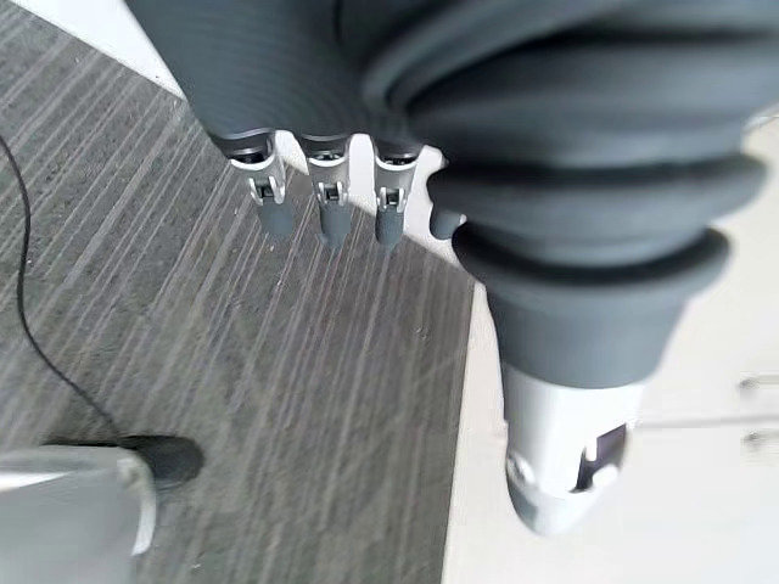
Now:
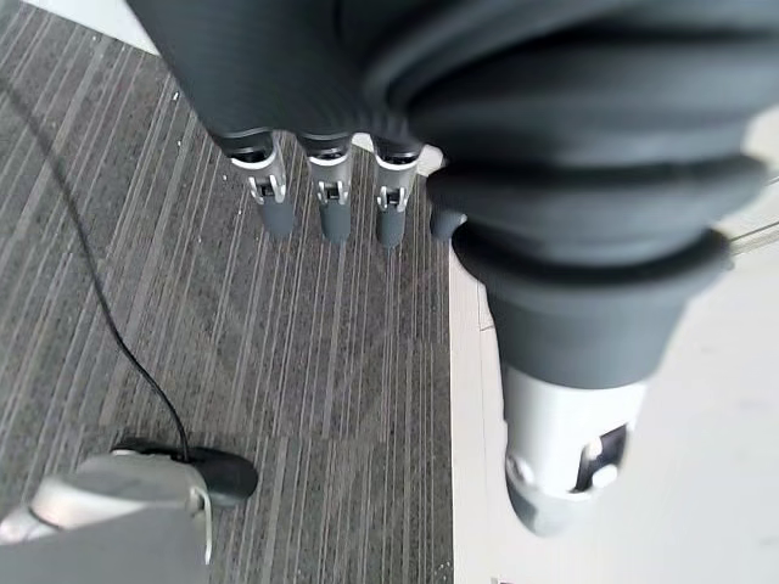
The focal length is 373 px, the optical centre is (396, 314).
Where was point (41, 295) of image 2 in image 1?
[77, 346]
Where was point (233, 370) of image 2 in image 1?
[244, 443]
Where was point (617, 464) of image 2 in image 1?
on the gripper
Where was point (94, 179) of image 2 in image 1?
[150, 237]
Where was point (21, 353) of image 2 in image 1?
[44, 404]
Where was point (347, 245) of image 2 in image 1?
[375, 323]
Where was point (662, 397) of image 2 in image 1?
[681, 561]
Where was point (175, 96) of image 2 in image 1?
hidden
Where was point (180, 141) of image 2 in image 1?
[237, 209]
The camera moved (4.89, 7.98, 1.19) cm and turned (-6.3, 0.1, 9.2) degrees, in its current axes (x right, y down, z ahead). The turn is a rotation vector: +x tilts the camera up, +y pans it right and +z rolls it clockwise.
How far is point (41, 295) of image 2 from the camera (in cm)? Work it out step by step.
Match in image 1: (77, 346)
Lens distortion: small
Without the rotation = (77, 346) rotated by (6.3, -0.1, -9.2) degrees = (85, 355)
Shift in y = 355 - 295 = 60 px
Pixels from centre = 355 - 314 = 41 px
Depth = (focal length * move down - pixels from centre * move ahead) / shift = (373 * 7.98 - 41 * 1.19) / 60 = (2976.54 - 48.79) / 60 = 2927.75 / 60 = 48.8 cm
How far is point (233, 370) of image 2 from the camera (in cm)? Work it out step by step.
Match in image 1: (244, 443)
Lens distortion: small
Without the rotation = (244, 443) rotated by (6.3, -0.1, -9.2) degrees = (267, 420)
Shift in y = 420 - 370 = 50 px
Pixels from centre = 420 - 314 = 106 px
Depth = (focal length * move down - pixels from centre * move ahead) / shift = (373 * 7.98 - 106 * 1.19) / 50 = (2976.54 - 126.14) / 50 = 2850.4 / 50 = 57.0 cm
